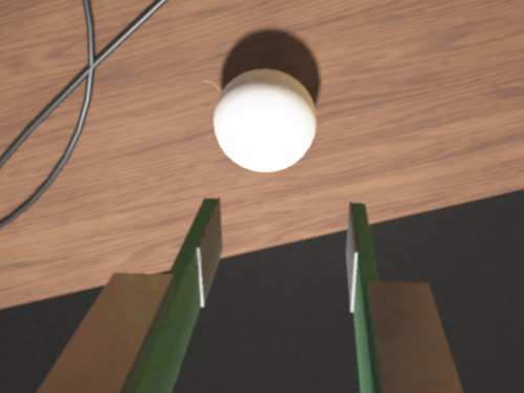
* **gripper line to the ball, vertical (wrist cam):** up by 0.7 cm
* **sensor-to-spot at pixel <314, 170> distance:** 33.8 cm
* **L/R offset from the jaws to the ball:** left by 1.7 cm
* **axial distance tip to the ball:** 9.7 cm
